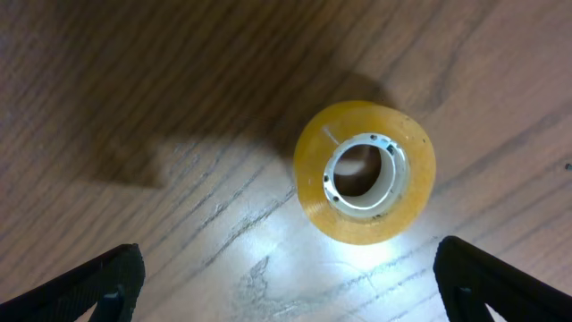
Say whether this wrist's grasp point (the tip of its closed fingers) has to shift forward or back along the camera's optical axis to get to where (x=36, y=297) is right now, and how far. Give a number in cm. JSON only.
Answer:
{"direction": "back", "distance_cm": 3.7}

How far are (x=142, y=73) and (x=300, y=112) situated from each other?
63mm

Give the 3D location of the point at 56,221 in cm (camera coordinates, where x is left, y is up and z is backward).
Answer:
(9.8, -2.7, -12.5)

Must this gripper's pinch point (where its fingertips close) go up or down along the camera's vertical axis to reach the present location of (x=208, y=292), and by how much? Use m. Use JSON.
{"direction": "down", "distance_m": 0.029}

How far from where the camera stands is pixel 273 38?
4.32 inches

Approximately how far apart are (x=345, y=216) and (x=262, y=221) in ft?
0.127

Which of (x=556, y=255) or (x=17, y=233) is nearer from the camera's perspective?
(x=17, y=233)

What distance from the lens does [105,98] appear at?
0.111 metres

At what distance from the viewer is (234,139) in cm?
12.0

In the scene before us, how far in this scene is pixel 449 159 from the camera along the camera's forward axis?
12.9cm

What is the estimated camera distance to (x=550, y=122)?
12.7 centimetres

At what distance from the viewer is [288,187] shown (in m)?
0.127

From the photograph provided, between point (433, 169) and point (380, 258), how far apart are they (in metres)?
0.056

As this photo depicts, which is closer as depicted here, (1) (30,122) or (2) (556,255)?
(1) (30,122)

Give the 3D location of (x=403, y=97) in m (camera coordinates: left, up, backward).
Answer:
(-0.050, 0.026, -0.120)

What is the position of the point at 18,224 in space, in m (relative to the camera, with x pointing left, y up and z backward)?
(0.114, -0.028, -0.124)

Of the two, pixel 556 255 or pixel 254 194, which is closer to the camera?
pixel 254 194

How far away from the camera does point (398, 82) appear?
11.8cm

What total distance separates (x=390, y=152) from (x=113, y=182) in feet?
0.371

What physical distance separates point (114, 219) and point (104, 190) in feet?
0.045

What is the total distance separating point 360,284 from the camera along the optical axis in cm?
14.5

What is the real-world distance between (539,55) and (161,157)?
16.2 centimetres

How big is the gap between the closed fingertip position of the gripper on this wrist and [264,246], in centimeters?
4.2

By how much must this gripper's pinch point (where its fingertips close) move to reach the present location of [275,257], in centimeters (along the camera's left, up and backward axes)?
(0.3, -1.1, -4.2)

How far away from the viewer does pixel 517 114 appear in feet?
0.411
